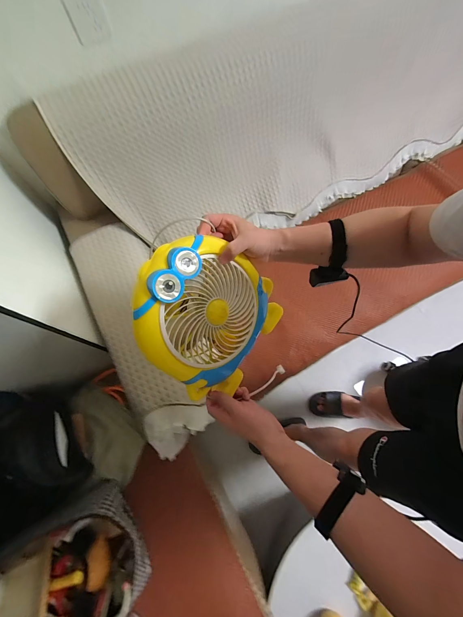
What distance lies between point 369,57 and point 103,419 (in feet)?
5.622

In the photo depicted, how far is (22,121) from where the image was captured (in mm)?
693

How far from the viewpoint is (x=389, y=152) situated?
157.9cm

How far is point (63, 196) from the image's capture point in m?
0.786

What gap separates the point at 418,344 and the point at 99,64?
1.891 meters

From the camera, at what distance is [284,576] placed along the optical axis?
0.963 metres

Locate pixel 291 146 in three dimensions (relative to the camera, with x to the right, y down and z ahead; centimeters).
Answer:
(23.7, -63.9, 103.1)

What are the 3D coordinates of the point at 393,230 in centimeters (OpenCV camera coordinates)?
(26.7, -12.9, 43.1)

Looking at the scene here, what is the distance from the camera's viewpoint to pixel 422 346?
59.57 inches

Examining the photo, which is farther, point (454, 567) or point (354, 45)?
point (354, 45)

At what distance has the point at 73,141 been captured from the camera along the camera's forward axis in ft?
2.331

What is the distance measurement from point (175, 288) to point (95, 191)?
635 mm

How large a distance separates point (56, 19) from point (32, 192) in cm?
49.1

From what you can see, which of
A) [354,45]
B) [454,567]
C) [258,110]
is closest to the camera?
[454,567]

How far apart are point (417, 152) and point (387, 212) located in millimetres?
1297

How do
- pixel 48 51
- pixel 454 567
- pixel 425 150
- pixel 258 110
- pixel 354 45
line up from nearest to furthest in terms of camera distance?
1. pixel 454 567
2. pixel 48 51
3. pixel 258 110
4. pixel 354 45
5. pixel 425 150

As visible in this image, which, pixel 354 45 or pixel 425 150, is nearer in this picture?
pixel 354 45

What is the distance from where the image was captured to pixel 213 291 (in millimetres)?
417

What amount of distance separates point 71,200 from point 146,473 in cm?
90.8

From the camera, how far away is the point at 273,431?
16.49 inches

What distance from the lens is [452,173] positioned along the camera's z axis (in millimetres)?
1359

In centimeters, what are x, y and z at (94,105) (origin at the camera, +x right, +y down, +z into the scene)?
(-36.7, -54.4, 69.9)
